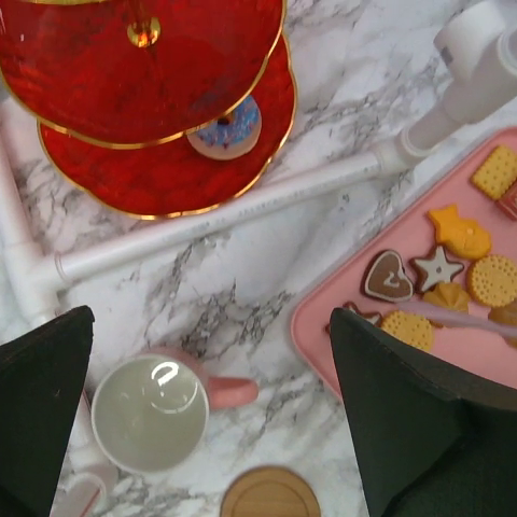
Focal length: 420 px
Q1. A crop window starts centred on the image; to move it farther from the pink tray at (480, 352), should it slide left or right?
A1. Left.

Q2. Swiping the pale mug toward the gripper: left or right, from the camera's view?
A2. Right.

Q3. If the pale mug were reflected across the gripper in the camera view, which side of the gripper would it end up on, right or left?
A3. Right.

